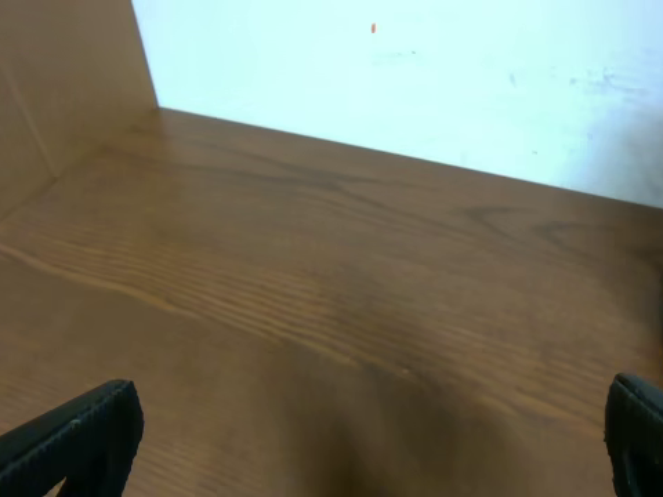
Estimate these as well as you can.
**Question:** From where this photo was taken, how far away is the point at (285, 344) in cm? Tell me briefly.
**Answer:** Depth: 41.4 cm.

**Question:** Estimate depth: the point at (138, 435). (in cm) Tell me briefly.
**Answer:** It's about 9.3 cm away.

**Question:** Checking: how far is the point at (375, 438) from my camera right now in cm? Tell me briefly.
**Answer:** Close to 35.0 cm.

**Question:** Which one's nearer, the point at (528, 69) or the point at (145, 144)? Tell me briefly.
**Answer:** It looks like the point at (528, 69) is nearer.

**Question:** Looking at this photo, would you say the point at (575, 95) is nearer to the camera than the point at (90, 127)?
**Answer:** yes

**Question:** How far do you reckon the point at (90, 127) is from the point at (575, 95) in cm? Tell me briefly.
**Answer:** It comes to 63.4 cm.

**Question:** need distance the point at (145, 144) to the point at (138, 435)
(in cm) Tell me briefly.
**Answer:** Around 64.7 cm.

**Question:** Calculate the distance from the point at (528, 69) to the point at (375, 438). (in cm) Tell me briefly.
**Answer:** I get 44.7 cm.

